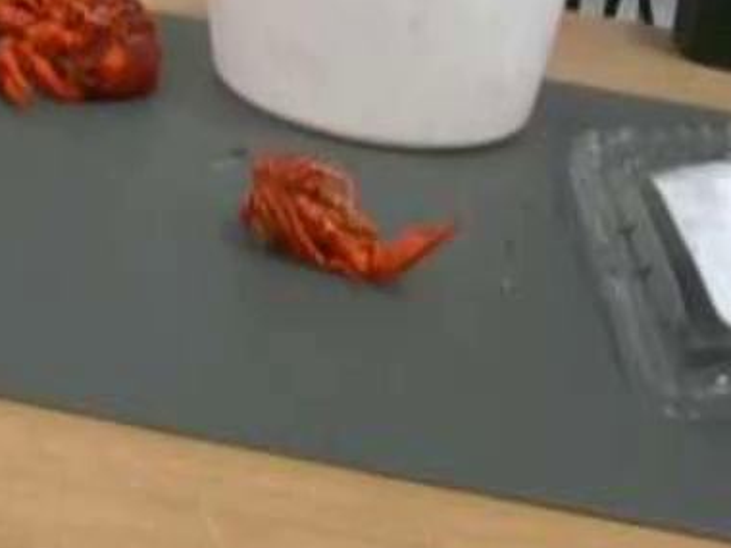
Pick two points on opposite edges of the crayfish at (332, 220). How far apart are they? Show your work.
Actual size ≈ 6.7 cm
Edge pixels: (251, 184), (421, 261)
Apparent size = √((421 − 251)² + (261 − 184)²) = 187 px
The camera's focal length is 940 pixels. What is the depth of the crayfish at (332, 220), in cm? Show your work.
Depth = focal length × actual size ÷ apparent size = 940 × 6.7 ÷ 187 = 33.7 cm
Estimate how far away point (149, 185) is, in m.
0.401
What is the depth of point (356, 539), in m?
0.240
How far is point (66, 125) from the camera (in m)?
0.444
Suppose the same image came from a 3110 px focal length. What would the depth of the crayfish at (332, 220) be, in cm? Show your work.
Depth = focal length × actual size ÷ apparent size = 3110 × 6.7 ÷ 187 = 111.4 cm
